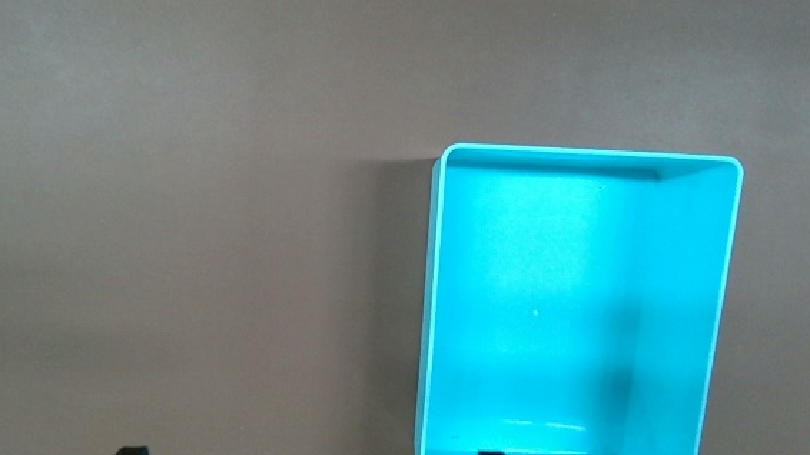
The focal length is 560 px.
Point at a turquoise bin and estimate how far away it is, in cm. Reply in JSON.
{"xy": [576, 276], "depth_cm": 54.9}
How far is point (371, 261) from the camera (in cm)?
54.4
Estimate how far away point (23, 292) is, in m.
0.542
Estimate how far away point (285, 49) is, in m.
0.508
